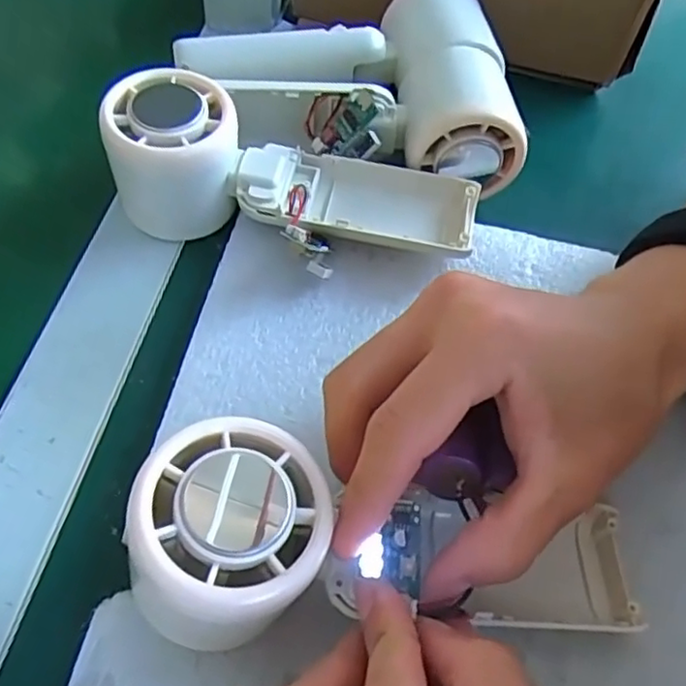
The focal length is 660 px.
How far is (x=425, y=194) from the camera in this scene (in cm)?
30.4

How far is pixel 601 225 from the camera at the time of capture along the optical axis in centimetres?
32.9

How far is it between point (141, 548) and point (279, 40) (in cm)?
25.5

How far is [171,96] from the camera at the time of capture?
0.280 meters

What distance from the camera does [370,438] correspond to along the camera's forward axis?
17.9 cm

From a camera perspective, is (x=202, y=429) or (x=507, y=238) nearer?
(x=202, y=429)

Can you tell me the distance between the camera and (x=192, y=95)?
28.1 cm

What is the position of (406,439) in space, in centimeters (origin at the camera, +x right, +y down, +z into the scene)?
(1.7, 2.6, 17.7)

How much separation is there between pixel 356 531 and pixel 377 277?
140 millimetres

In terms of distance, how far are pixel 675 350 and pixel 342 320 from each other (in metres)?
0.129

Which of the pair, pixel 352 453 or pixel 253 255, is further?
pixel 253 255

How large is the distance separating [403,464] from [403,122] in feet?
0.637

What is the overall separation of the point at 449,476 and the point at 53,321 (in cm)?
18.1

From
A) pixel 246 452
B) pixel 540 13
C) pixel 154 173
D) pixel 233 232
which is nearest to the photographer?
pixel 246 452

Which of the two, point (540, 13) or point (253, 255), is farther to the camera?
point (540, 13)

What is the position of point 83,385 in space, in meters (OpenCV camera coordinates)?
(-0.106, 0.017, 0.268)

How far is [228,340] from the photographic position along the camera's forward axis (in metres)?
0.270

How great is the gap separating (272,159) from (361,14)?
0.148 m

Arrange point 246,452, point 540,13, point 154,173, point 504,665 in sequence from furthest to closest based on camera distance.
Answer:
1. point 540,13
2. point 154,173
3. point 246,452
4. point 504,665

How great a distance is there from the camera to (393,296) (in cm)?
29.0

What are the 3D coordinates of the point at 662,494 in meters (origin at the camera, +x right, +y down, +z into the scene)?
(0.122, 0.058, 0.251)

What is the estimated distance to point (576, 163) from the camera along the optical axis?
357 mm

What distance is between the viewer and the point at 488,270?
0.988ft
